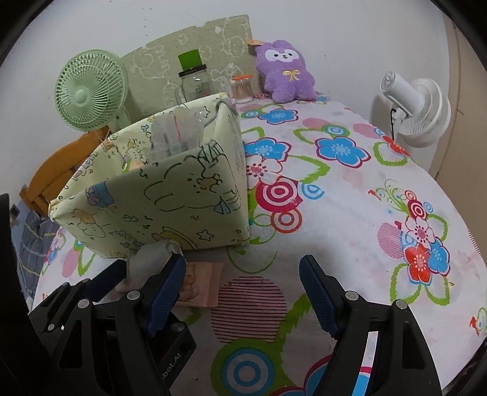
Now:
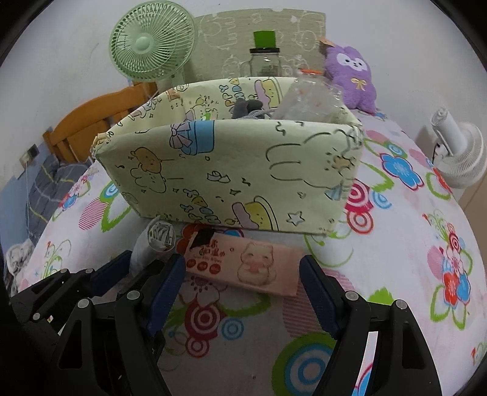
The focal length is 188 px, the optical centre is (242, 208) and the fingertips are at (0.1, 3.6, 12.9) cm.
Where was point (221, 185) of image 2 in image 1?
[134, 223]
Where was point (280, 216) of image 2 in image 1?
[192, 237]
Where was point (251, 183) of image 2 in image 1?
[152, 218]
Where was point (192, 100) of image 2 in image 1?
[124, 145]
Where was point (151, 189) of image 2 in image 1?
[96, 236]
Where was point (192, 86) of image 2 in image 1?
[121, 133]
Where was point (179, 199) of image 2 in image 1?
[117, 239]
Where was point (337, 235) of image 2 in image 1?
[260, 240]
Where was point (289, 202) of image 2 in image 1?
[190, 225]
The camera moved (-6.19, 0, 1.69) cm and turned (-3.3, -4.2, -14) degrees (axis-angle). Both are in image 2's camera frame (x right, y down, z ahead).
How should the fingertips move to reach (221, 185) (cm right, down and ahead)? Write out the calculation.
Same point in image 1: (134, 223)
Lens distortion: too large to triangulate
Depth by eye ≈ 12.2 cm
Right of the camera = (x - centre x) × depth / focal length = (221 - 242) × 12.2 / 188 = -1.4 cm
Down from the camera = (y - centre y) × depth / focal length = (185 - 208) × 12.2 / 188 = -1.5 cm
Offset = (right, down, depth) - fingertips = (-1.4, -1.5, 12.2) - (0.1, 3.6, 12.9) = (-1.5, -5.1, -0.7) cm
Between the fingers? no
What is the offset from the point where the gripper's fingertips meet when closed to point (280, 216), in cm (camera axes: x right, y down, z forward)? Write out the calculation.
Same point in image 1: (192, 237)
Lens distortion: small
Corrected for the turn = (192, 237) rotated by (3.3, 4.2, 14) degrees = (203, 215)
Shift in x = 203 - 280 = -77 px
Pixels from centre = 203 - 242 = -39 px
Depth = (focal length × move right - pixels from centre × move ahead) / shift = (188 × (-6.19) - (-39) × 1.69) / (-77) = (-1163.72 - (-65.91)) / (-77) = -1097.81 / (-77) = 14.3 cm
Right of the camera = (x - centre x) × depth / focal length = (280 - 242) × 14.3 / 188 = 2.9 cm
Down from the camera = (y - centre y) × depth / focal length = (216 - 208) × 14.3 / 188 = 0.6 cm
Offset = (right, down, depth) - fingertips = (2.9, 0.6, 14.3) - (0.1, 3.6, 12.9) = (2.8, -3.0, 1.4) cm
Between the fingers? no
